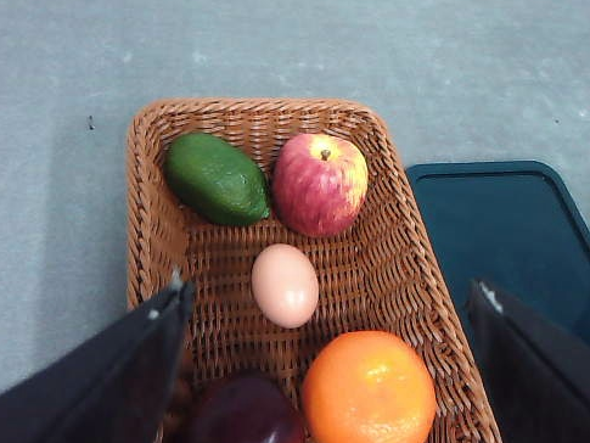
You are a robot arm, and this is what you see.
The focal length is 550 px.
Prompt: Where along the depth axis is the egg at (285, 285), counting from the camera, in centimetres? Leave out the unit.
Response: 35.7

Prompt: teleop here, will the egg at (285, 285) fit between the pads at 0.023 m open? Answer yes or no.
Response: No

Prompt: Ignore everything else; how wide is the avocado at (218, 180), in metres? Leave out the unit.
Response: 0.054

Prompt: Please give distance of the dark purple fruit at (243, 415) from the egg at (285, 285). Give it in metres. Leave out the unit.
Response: 0.090

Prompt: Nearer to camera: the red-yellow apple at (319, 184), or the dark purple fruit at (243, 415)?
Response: dark purple fruit

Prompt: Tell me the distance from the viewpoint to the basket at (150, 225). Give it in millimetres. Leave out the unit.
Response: 350

